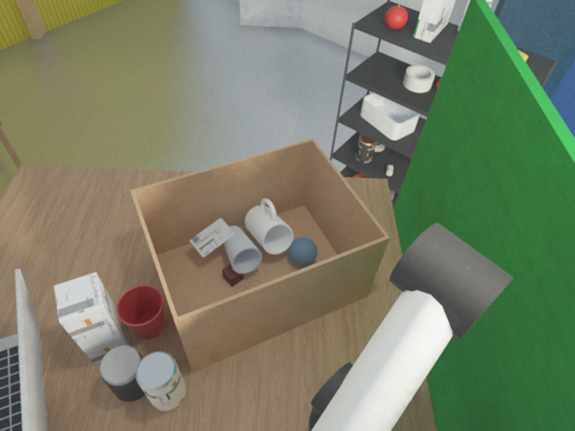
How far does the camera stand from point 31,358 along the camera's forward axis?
68.6 centimetres

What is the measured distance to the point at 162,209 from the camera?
0.889 meters

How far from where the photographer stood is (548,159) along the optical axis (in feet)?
1.870

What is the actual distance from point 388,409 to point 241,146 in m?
2.150

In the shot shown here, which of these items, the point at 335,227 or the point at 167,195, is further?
the point at 335,227

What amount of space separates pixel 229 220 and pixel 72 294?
0.396 m

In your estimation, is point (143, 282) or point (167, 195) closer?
point (167, 195)

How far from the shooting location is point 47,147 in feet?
7.912

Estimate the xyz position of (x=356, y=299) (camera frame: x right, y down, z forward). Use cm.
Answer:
(14.9, 18.2, 92.8)

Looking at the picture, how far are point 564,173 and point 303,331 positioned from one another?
0.556 metres

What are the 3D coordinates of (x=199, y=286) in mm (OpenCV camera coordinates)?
(-194, 157, 940)

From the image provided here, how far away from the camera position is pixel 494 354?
0.691m

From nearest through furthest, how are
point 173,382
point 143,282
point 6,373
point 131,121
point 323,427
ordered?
point 323,427, point 173,382, point 6,373, point 143,282, point 131,121

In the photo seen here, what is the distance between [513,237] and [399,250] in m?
0.396

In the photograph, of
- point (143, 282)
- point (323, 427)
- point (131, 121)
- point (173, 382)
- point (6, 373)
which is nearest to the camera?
point (323, 427)

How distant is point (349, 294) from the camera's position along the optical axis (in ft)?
2.929

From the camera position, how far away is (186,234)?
0.982m

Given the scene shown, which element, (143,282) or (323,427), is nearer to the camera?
(323,427)

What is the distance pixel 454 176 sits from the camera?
867 millimetres

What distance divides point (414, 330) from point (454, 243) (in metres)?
0.107

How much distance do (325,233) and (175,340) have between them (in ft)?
1.370

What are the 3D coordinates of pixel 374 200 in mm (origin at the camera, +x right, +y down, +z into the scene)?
(232, -39, 1133)

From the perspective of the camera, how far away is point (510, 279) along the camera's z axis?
1.518 feet
